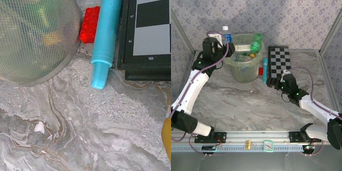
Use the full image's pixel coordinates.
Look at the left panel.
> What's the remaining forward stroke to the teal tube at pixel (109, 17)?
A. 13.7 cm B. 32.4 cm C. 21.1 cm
C. 21.1 cm
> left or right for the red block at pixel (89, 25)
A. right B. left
A. right
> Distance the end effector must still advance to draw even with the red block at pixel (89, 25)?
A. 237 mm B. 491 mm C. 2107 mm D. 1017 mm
A. 237 mm
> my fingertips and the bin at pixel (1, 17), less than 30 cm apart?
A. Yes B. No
A. Yes
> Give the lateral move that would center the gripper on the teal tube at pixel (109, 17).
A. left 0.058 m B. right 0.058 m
B. right 0.058 m
